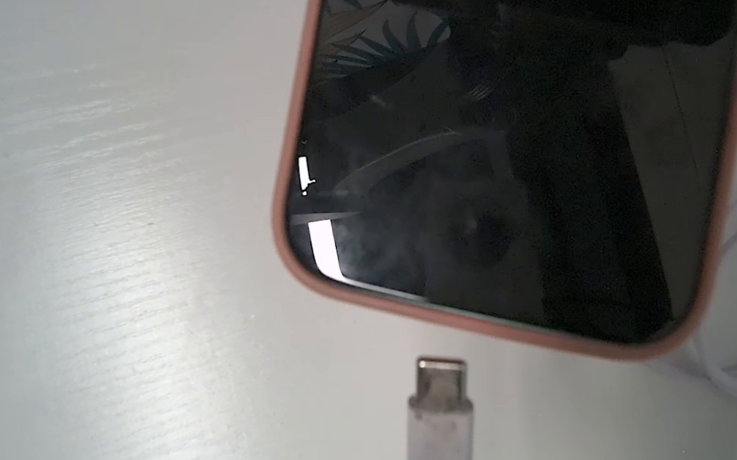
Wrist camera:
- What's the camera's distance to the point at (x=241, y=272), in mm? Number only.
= 179
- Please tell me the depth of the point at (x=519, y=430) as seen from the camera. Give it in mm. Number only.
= 178
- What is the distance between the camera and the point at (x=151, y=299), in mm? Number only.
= 180
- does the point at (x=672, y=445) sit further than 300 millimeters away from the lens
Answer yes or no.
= No
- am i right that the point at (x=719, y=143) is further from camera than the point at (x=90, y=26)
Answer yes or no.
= No
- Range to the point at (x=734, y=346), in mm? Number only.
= 180
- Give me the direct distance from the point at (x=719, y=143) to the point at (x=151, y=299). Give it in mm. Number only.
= 170
